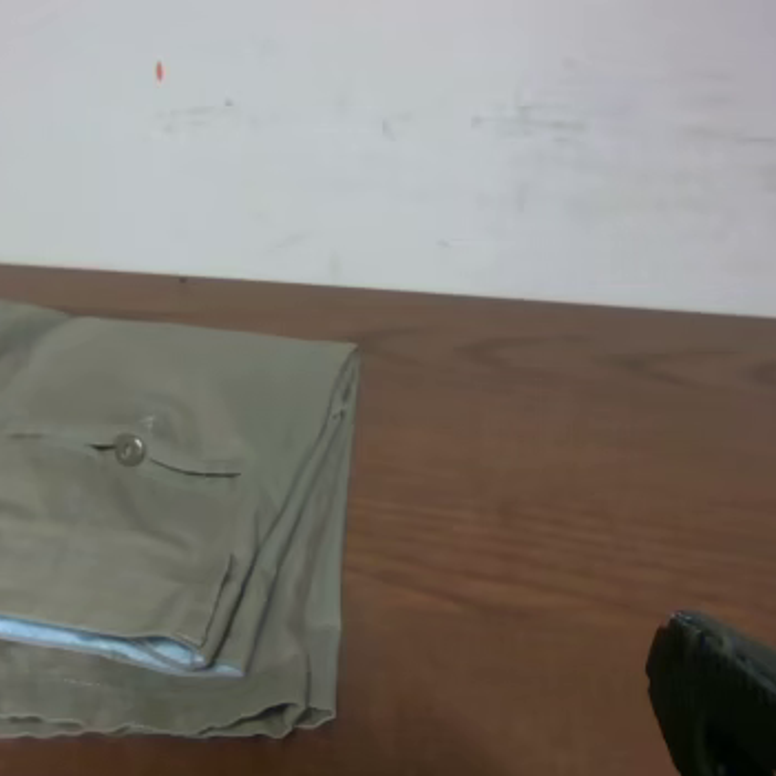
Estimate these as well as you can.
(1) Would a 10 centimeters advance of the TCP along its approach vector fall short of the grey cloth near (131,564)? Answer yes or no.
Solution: Yes.
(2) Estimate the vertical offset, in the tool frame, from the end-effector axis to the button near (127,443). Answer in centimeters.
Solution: The TCP, moving up or down in the gripper's own frame to center on the button near (127,443), needs to go 11.1 centimeters down.
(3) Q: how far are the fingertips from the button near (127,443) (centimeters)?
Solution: About 29.3 centimeters straight-line.
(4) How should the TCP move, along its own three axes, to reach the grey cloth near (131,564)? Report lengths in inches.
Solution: It's 3.1 inches left, 4.8 inches down and 6.7 inches forward in the gripper's frame.
